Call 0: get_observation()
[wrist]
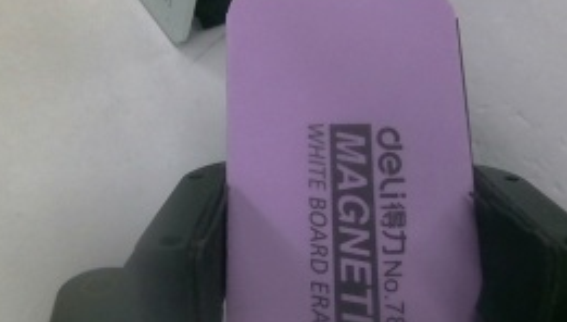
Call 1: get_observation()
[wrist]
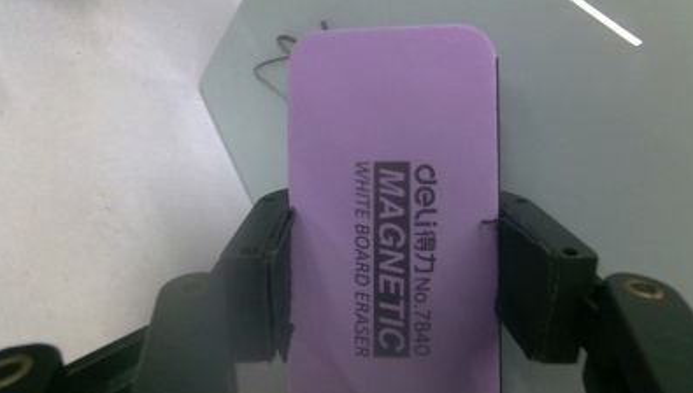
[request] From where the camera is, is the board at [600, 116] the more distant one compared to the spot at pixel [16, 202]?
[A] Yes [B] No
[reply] B
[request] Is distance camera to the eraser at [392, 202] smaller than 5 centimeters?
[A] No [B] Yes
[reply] A
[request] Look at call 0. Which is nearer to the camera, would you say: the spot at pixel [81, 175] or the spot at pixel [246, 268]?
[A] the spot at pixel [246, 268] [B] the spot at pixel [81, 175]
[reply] A
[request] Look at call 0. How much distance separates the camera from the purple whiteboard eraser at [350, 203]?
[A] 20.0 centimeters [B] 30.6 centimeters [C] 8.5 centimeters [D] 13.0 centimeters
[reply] C
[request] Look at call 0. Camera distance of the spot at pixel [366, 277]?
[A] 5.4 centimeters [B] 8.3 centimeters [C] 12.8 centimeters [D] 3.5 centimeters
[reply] B
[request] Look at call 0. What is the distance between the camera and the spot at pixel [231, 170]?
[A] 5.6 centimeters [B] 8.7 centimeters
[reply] B
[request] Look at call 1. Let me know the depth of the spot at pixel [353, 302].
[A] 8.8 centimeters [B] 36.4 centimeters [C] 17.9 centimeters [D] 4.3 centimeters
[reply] A
